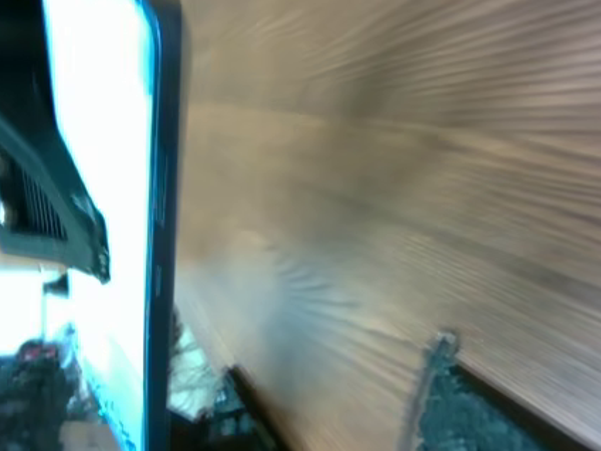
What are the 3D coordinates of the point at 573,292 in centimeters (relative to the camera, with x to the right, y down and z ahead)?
(14.7, 3.6, 26.6)

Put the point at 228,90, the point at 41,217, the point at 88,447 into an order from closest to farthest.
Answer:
the point at 41,217, the point at 88,447, the point at 228,90

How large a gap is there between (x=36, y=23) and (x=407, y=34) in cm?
29.7

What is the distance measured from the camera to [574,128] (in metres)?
0.265

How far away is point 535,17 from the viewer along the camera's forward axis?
284 mm

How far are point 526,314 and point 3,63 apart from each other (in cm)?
29.8

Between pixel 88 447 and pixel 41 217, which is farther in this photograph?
pixel 88 447

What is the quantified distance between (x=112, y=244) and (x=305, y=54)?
43.3 centimetres

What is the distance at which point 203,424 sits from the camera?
546 mm

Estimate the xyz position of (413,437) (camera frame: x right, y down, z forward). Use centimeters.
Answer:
(8.5, 16.1, 36.4)

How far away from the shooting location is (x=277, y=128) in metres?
0.569

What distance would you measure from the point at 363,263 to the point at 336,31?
0.231m

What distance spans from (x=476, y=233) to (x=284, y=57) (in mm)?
343

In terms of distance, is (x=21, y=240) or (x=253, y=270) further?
(x=253, y=270)

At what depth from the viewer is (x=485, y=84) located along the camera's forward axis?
0.313 metres

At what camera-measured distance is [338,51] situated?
18.06 inches

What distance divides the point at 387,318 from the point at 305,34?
0.321m

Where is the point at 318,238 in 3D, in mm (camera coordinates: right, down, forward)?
(17, 14, 484)

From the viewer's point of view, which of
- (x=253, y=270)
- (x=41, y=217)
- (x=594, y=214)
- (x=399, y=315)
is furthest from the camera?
(x=253, y=270)

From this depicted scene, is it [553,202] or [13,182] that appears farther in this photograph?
[553,202]

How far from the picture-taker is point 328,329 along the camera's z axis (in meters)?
0.466

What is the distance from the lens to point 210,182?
0.776 m

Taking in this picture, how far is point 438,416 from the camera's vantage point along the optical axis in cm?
9.3
